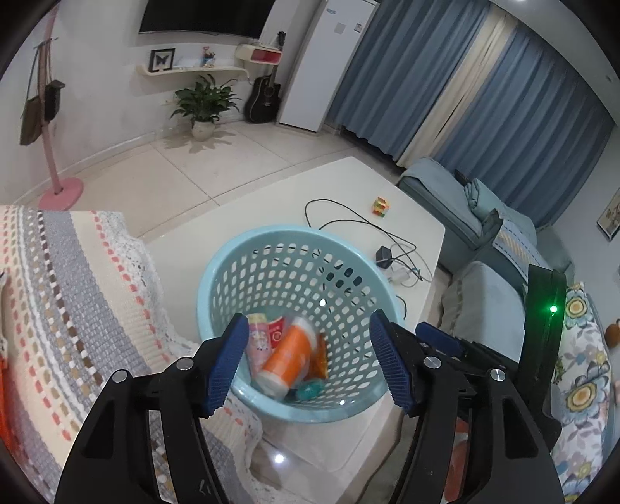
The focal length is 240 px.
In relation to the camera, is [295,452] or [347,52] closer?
[295,452]

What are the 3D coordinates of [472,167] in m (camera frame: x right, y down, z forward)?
(1.581, -0.865, 1.811)

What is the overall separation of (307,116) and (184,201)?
166.5 centimetres

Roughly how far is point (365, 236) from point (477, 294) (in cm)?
70.1

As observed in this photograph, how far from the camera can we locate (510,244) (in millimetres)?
982

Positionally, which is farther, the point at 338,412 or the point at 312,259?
the point at 312,259

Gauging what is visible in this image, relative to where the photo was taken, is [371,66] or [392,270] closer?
[392,270]

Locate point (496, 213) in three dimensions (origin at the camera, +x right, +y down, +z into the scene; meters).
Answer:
(1.214, -0.282, 1.194)

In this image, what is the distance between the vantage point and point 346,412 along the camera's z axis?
0.201 metres

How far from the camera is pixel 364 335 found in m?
0.360

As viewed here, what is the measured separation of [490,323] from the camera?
78.5cm

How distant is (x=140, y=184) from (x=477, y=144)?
2.750 meters

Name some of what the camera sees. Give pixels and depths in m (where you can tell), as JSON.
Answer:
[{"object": "orange bottle", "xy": [289, 355], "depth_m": 0.322}, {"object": "white table", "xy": [349, 182], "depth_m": 1.041}, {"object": "striped knit cloth", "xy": [66, 310]}, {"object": "blue sofa", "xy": [488, 221], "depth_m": 1.288}, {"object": "pink packet", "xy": [259, 341]}, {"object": "light blue perforated basket", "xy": [271, 248], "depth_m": 0.351}]

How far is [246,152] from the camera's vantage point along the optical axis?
5.465 ft

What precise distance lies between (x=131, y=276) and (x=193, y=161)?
154.7 cm

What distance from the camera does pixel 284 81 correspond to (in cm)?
201.2

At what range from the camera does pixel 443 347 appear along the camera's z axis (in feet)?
0.629

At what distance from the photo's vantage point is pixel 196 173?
1.322 meters
